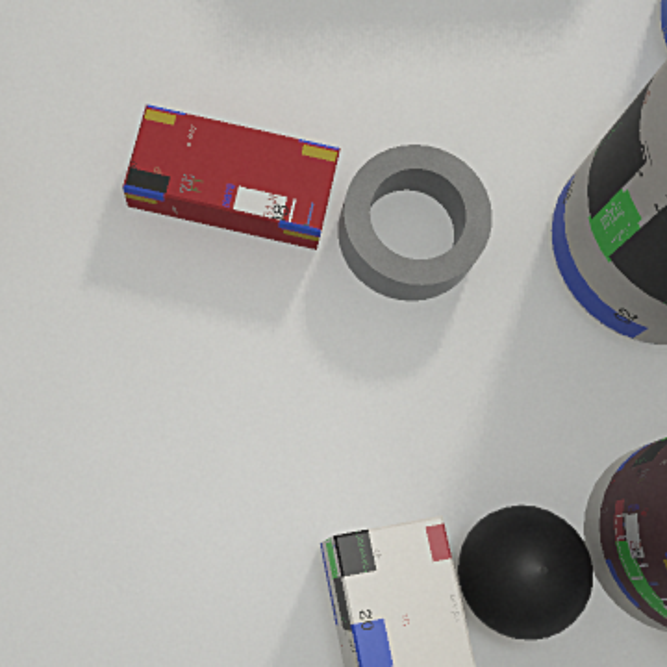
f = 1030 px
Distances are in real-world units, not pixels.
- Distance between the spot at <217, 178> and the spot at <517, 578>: 157 mm
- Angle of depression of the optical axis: 75°
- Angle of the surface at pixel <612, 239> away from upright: 0°
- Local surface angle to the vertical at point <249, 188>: 90°
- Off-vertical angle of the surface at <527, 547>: 67°
